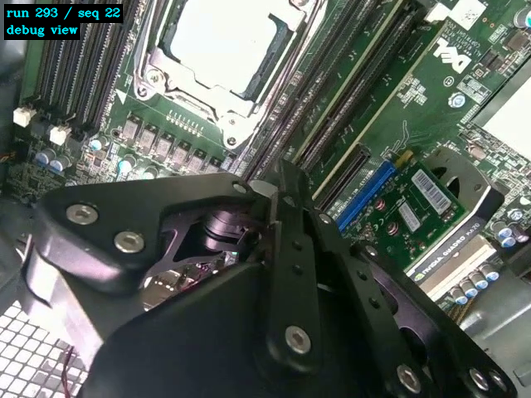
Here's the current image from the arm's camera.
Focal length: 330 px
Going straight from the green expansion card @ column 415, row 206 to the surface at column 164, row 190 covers 12 cm.
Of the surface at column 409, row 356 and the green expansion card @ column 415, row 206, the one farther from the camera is the green expansion card @ column 415, row 206.
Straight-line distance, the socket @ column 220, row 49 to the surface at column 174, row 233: 11 cm.
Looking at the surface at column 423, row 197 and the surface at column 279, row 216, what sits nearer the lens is the surface at column 279, row 216.
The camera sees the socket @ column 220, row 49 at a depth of 16 cm.
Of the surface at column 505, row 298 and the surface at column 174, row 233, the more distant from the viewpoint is the surface at column 505, row 298.
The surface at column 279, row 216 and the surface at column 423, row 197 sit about 8 cm from each other.
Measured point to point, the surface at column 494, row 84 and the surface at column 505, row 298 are 14 cm apart.
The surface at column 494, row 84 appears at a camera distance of 17 cm.
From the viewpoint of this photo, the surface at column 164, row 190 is 10 cm away.
